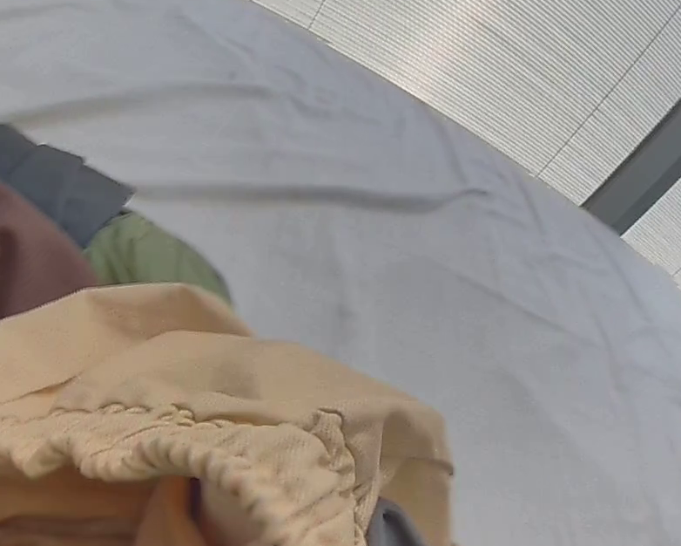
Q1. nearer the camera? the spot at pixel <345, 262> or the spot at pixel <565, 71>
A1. spot at pixel <345, 262>

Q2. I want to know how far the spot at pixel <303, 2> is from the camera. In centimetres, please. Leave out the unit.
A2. 104.3

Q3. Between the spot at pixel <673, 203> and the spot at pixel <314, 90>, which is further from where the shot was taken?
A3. spot at pixel <673, 203>

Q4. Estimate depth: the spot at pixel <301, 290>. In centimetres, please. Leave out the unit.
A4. 38.3

